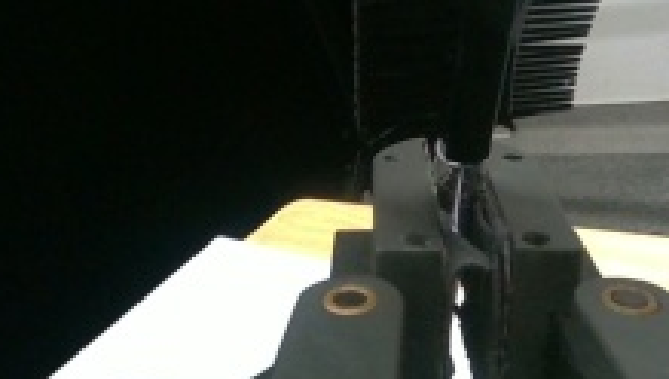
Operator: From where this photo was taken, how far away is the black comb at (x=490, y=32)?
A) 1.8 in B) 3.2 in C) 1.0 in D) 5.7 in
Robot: B
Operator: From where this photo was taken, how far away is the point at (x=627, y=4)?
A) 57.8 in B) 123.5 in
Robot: A
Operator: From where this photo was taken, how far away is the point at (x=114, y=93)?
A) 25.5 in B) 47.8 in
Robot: B
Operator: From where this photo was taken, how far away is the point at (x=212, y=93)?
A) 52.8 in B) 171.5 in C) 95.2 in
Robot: A
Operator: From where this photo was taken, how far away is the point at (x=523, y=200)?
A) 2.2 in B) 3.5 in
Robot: B
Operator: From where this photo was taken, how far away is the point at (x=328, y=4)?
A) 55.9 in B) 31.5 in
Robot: A
